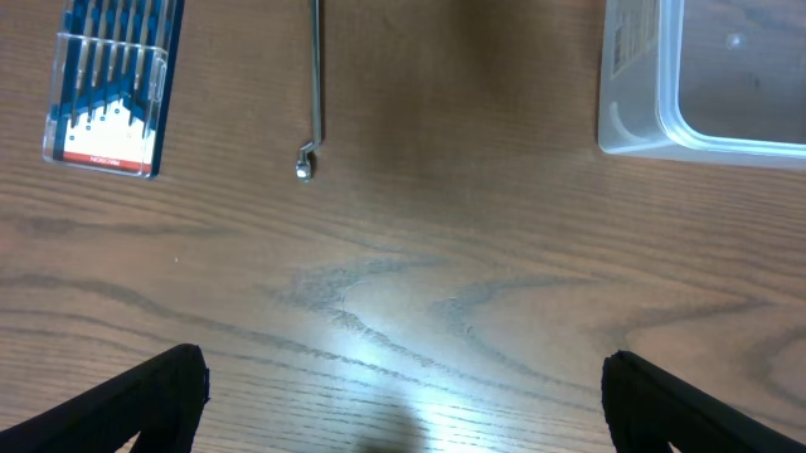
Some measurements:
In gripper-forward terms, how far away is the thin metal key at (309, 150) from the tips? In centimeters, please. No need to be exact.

Roughly 20 cm.

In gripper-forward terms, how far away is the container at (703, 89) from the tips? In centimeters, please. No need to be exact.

Roughly 21 cm.

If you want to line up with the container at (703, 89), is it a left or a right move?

Right, judging by the image.

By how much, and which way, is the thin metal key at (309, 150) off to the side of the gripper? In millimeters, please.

65 mm to the left, roughly.

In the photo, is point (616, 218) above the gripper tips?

Yes.

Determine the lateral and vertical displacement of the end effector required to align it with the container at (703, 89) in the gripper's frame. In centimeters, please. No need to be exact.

You'd move 20 cm to the right and 4 cm up.

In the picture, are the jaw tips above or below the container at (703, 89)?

In the picture, the jaw tips are below the container at (703, 89).

